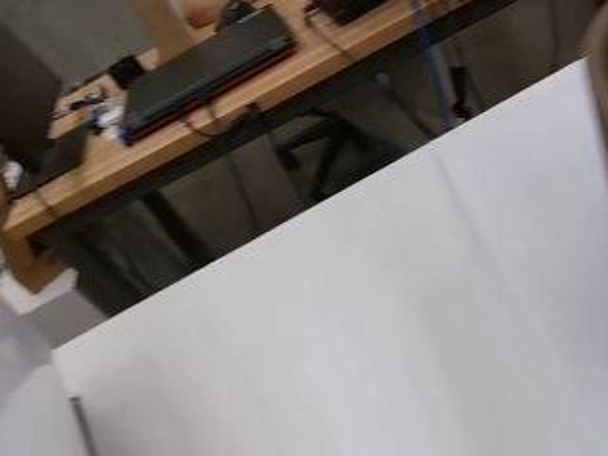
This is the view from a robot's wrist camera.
### Need depth of the laptop located at column 204, row 65 from the camera. (Unit: mm) Digits only.
1042

### what depth is the wooden desk located at column 257, row 90 at
(Unit: mm) Digits only.
956

### Depth ordering question: point column 69, row 124 in front of point column 253, row 52 relative to the camera?
No

### Is the camera closer to point column 502, row 346 than to point column 209, row 350?
Yes

### Find which of point column 299, row 303 and point column 445, row 342 lies farther from the camera.
point column 299, row 303

